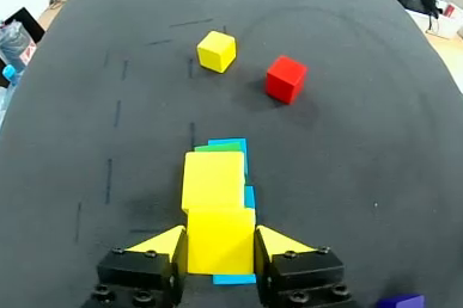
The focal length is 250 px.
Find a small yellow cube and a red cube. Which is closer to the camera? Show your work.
Small yellow cube: at (214, 176), depth ~ 12.4 cm
Red cube: at (286, 75), depth ~ 22.8 cm
Compare the depths: 12.4 < 22.8
Closer: small yellow cube
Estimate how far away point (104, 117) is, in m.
0.261
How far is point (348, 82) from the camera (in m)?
0.257
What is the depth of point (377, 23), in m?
0.311
